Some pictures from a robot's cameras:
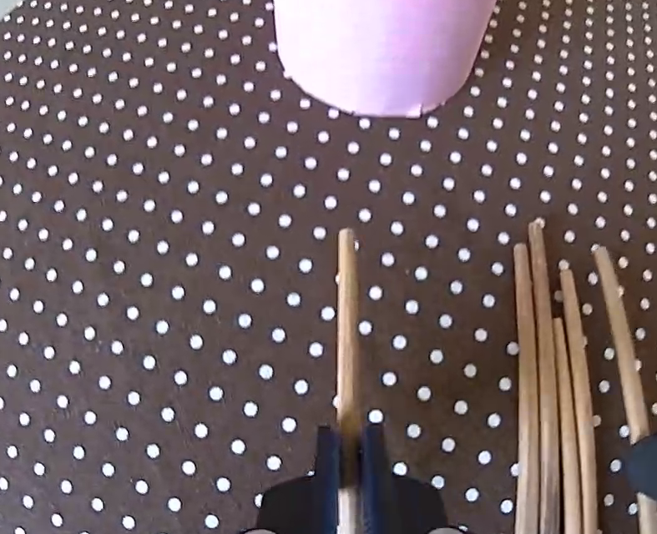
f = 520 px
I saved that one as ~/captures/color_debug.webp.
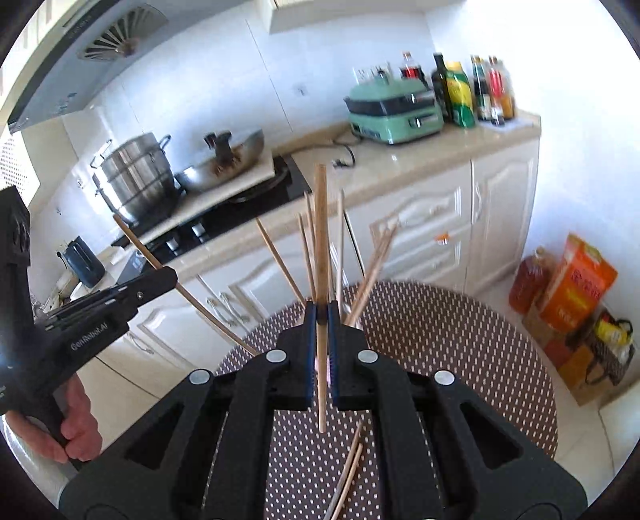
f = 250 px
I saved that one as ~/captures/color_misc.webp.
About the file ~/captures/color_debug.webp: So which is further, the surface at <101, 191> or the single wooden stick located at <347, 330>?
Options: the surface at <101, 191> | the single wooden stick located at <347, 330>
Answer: the surface at <101, 191>
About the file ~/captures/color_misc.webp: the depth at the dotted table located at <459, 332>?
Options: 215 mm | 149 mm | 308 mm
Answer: 308 mm
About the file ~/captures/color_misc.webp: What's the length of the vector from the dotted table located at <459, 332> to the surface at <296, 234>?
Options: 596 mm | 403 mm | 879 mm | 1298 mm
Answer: 403 mm
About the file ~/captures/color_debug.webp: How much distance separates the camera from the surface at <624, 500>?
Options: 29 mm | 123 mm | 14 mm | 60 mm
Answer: 123 mm
